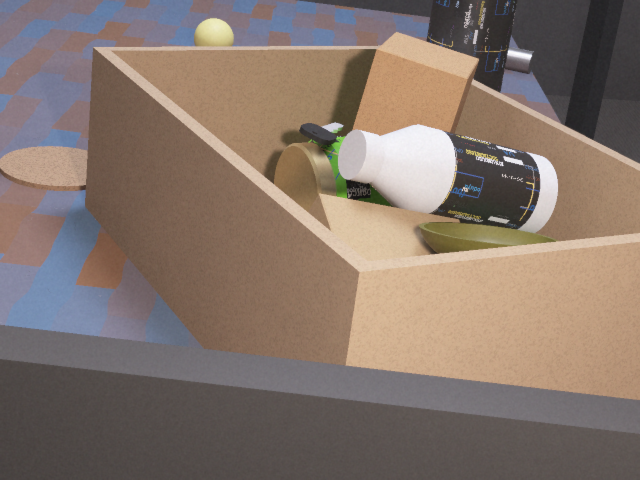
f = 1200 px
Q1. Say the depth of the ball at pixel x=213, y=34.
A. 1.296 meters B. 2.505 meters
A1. A. 1.296 meters

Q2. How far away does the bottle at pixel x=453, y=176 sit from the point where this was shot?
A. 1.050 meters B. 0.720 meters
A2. B. 0.720 meters

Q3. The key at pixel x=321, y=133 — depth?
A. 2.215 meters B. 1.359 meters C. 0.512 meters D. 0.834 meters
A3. D. 0.834 meters

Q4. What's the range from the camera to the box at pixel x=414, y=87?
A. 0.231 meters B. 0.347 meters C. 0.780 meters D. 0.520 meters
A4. C. 0.780 meters

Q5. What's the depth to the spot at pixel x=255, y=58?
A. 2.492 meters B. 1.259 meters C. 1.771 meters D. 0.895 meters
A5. D. 0.895 meters

